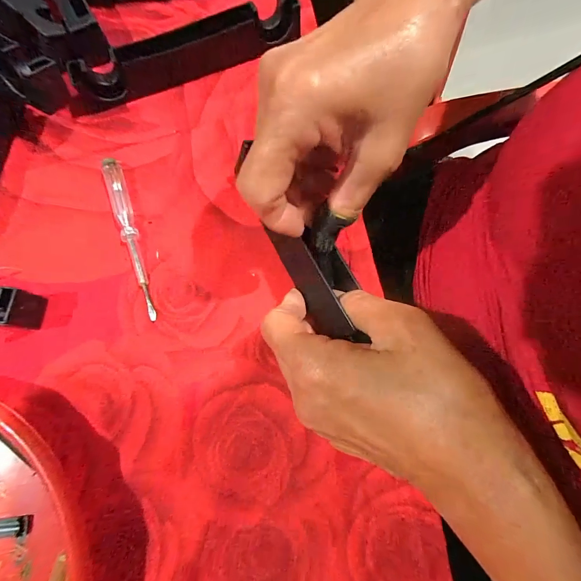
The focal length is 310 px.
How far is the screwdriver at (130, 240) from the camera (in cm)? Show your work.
Edge pixels: (108, 157), (150, 321)
Actual size parallel to the image plane ≈ 12.8 cm
Size in pixels = sqrt((150 - 108)^2 + (321 - 157)^2) = 169 px
Depth = focal length * actual size / size in pixels = 310 * 12.8 / 169 = 23.5 cm
